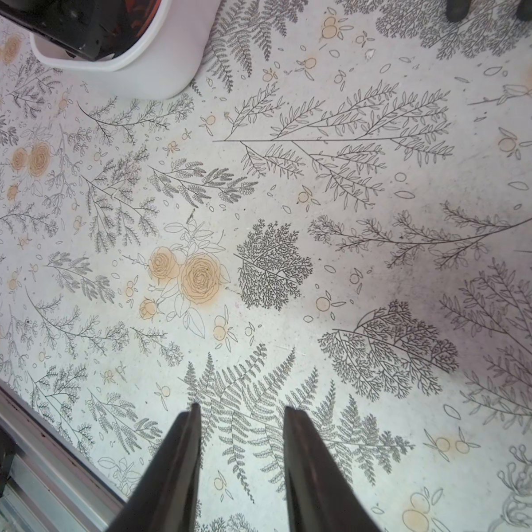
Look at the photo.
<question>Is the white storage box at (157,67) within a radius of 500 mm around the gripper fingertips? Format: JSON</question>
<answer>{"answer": true}</answer>
